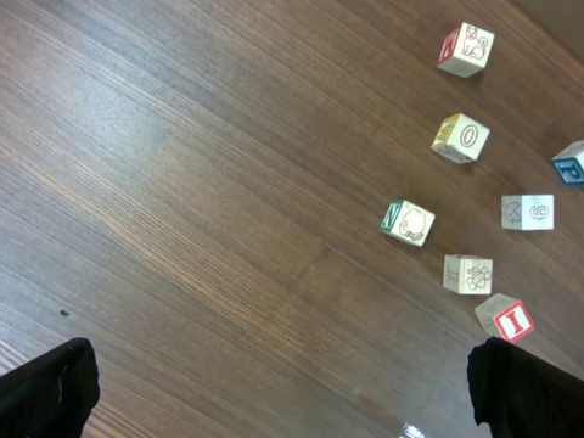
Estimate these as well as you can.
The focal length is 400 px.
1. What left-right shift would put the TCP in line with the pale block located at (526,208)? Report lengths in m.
right 0.204 meters
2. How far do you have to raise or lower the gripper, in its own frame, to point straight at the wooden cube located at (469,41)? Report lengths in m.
up 0.061 meters
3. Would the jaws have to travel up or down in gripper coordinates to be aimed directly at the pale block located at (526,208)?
down
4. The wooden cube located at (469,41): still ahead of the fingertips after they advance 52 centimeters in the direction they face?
no
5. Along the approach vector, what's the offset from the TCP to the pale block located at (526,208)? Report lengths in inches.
9.4 inches
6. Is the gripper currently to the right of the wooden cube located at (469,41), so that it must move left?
no
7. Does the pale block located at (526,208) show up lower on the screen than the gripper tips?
no
